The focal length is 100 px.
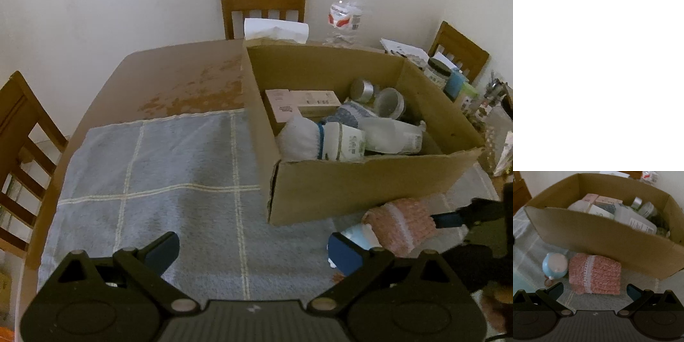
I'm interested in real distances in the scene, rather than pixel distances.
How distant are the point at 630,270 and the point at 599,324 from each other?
14.9 cm

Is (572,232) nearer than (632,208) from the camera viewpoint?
Yes

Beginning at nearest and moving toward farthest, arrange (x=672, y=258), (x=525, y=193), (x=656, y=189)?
(x=672, y=258) < (x=656, y=189) < (x=525, y=193)

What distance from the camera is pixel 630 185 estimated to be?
214mm

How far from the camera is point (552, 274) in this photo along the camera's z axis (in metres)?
0.137

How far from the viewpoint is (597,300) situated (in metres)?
0.151

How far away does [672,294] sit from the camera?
68 millimetres

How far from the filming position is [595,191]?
26.5cm

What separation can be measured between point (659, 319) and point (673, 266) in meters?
0.117

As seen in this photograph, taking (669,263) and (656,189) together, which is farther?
(656,189)

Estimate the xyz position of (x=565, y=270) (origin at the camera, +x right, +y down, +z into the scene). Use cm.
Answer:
(-5.2, 2.2, 14.5)

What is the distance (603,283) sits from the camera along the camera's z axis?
0.448 feet

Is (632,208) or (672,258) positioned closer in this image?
(672,258)

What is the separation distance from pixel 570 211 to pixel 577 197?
23.2 cm

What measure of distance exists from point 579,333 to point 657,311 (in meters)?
0.051

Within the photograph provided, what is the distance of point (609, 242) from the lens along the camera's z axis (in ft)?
0.422

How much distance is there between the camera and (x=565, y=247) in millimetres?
189

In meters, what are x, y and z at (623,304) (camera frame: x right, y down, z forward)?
(0.043, 0.080, 0.148)

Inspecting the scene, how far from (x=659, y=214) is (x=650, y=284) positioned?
0.547 feet

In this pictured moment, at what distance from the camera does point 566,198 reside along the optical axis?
0.733 ft

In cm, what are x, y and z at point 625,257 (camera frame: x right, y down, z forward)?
(4.2, 0.2, 14.7)

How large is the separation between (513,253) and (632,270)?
0.294 meters

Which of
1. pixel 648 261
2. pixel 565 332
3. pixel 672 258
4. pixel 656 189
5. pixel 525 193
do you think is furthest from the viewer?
pixel 525 193
